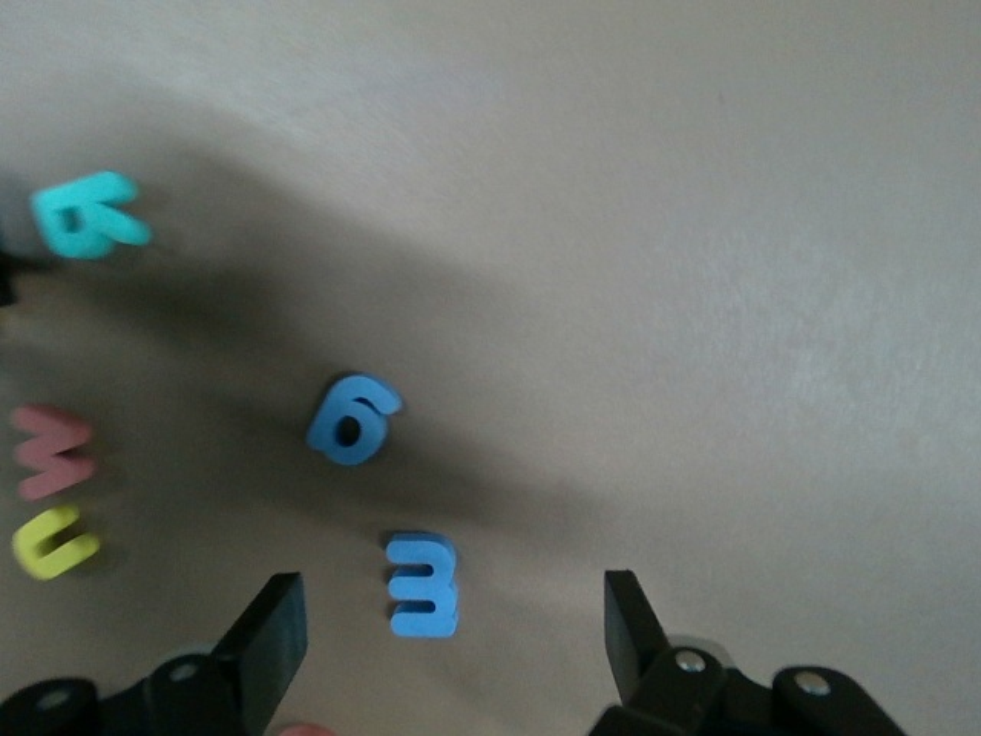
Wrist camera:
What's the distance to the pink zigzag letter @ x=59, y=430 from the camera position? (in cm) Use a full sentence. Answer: The camera's distance to the pink zigzag letter @ x=59, y=430 comes out to 22 centimetres.
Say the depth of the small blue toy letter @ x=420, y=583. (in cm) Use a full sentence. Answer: Seen from the camera, the small blue toy letter @ x=420, y=583 lies at a depth of 21 centimetres.
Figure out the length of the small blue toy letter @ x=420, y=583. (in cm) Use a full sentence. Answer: A ruler laid along the small blue toy letter @ x=420, y=583 would read about 4 centimetres.
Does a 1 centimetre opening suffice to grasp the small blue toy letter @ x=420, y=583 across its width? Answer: nope
